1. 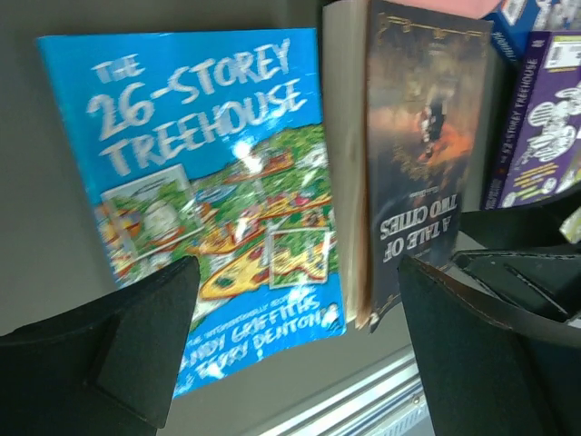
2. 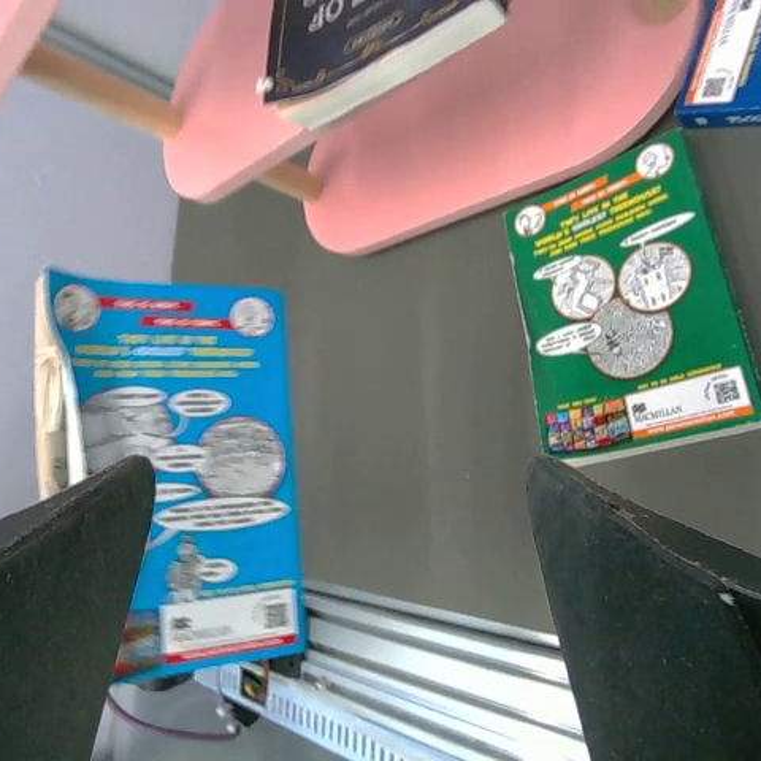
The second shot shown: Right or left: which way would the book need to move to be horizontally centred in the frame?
left
